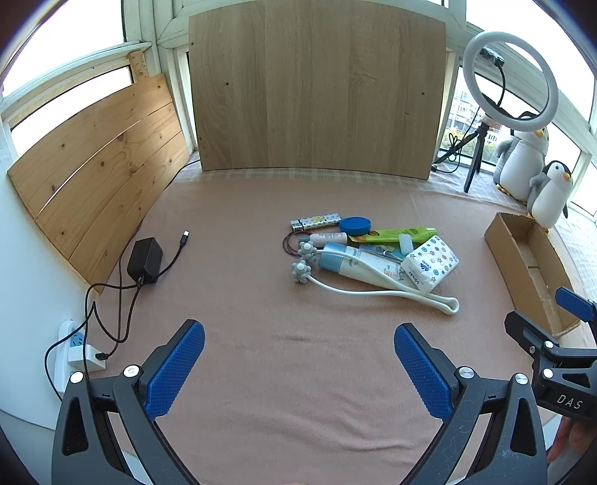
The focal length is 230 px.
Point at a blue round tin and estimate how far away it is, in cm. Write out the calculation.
Position in the image: (355, 225)
Opposite edges: (338, 226), (371, 226)
Span in the image = 371 - 338 = 33 px
Physical span ≈ 5.0 cm
Distance from the camera = focal length · physical span / span in the image = 230 · 5.0 / 33 = 34.8 cm
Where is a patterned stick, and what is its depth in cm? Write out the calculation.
Position in the image: (316, 221)
Opposite edges: (290, 226), (340, 218)
Span in the image = √((340 - 290)² + (226 - 218)²) = 51 px
Physical span ≈ 8.4 cm
Distance from the camera = focal length · physical span / span in the image = 230 · 8.4 / 51 = 37.9 cm
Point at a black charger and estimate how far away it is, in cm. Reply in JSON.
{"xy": [144, 260], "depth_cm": 28.5}
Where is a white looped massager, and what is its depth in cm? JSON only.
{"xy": [372, 291], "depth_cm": 27.3}
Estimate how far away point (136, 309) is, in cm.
27.7
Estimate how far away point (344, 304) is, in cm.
28.5
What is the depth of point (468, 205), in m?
0.42
